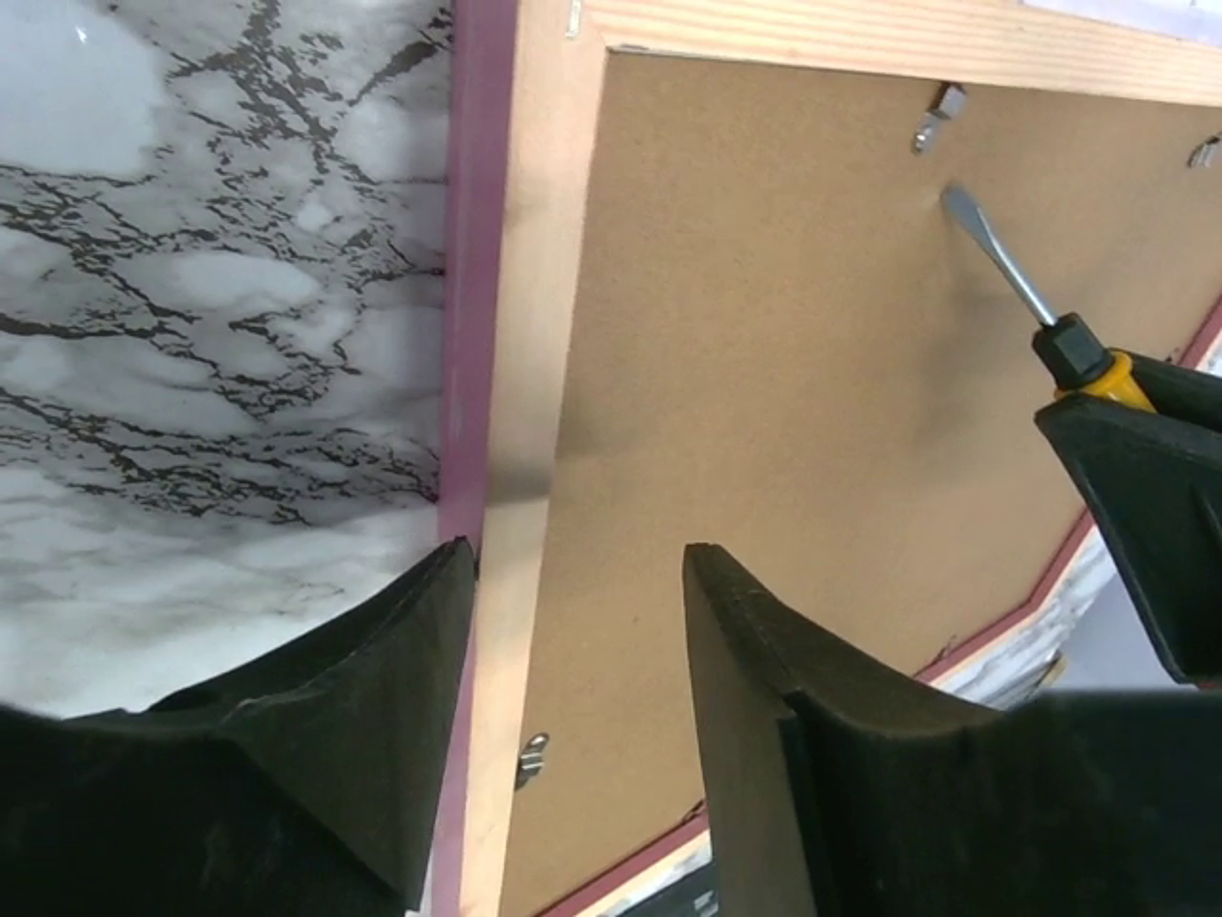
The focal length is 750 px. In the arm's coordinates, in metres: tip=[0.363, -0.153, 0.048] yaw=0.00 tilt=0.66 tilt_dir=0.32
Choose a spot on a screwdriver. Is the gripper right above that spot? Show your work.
Screwdriver: pixel (1083, 367)
Going straight down, the gripper lands at: (542, 519)
Error right in the picture ≈ 0.135 m
Error up in the picture ≈ 0.009 m
Picture right, in the arm's axes = (cos(yaw), sin(yaw)) = (cos(0.00), sin(0.00)) = (1.000, 0.000)
Picture up, in the arm's axes = (-sin(yaw), cos(yaw)) = (0.000, 1.000)
Move = error right × picture right + error up × picture up = 0.135 × (1.000, 0.000) + 0.009 × (0.000, 1.000) = (0.135, 0.009) m
New position = tip + move = (0.363, -0.153) + (0.135, 0.009) = (0.498, -0.144) m
Distance to move = √(0.135² + 0.009²) = 0.135 m
Lined up (within 0.02 m)? 0.135 ≥ 0.02, so no
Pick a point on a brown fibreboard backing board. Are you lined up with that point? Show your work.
Brown fibreboard backing board: pixel (808, 383)
Going straight down, the gripper lands at: (542, 519)
Error right in the picture ≈ 0.087 m
Error up in the picture ≈ -0.002 m
Picture right, in the arm's axes = (cos(yaw), sin(yaw)) = (cos(0.00), sin(0.00)) = (1.000, 0.000)
Picture up, in the arm's axes = (-sin(yaw), cos(yaw)) = (0.000, 1.000)
Move = error right × picture right + error up × picture up = 0.087 × (1.000, 0.000) + (-0.002) × (0.000, 1.000) = (0.087, -0.002) m
New position = tip + move = (0.363, -0.153) + (0.087, -0.002) = (0.450, -0.155) m
Distance to move = √(0.087² + (-0.002)²) = 0.087 m
Lined up (within 0.02 m)? 0.087 ≥ 0.02, so no
